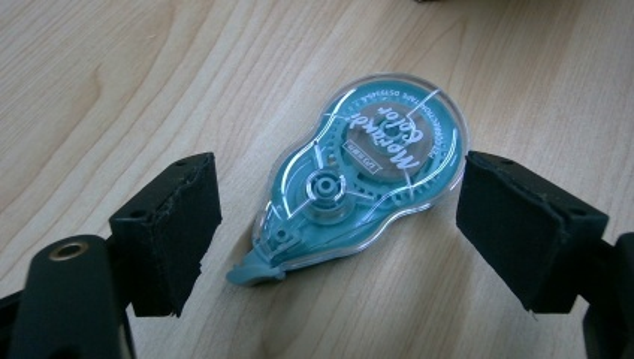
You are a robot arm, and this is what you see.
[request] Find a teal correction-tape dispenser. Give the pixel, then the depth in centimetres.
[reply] x=367, y=172, 10.6 cm
